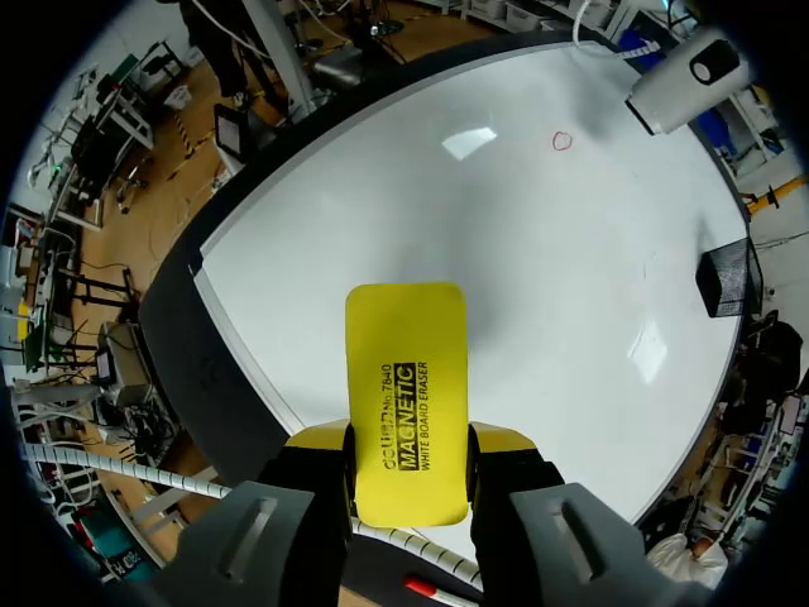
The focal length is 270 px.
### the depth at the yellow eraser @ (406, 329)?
9.4 cm.

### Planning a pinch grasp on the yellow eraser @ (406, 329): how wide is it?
I'd estimate 4.1 cm.

